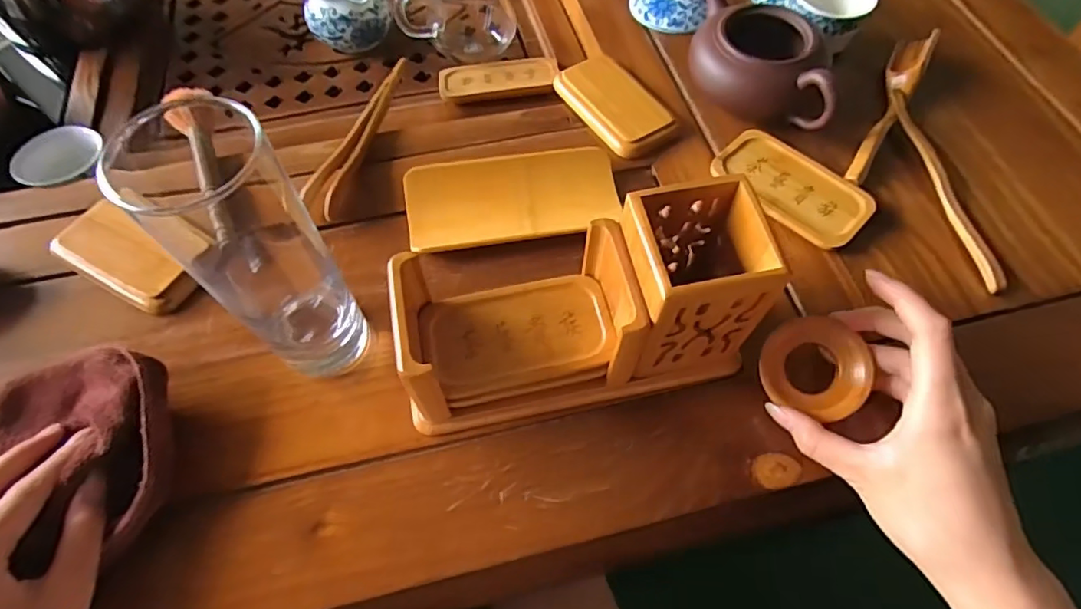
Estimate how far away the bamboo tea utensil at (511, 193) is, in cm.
40.2
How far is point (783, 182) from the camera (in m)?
0.398
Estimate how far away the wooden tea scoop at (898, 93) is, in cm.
43.4
